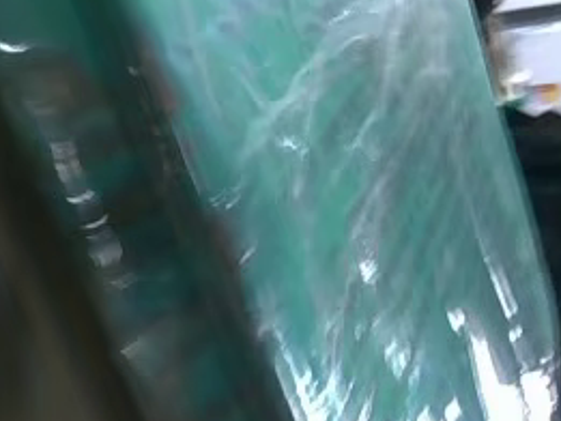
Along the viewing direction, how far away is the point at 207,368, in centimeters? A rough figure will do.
9 cm or so.
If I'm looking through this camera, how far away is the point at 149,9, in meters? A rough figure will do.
Estimated at 0.08 m.
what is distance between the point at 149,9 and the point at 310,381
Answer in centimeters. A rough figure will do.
About 4 cm, straight-line.
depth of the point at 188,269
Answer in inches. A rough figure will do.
Looks like 3 in.
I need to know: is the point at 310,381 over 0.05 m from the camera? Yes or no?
Yes
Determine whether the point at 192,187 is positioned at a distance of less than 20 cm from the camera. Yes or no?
Yes
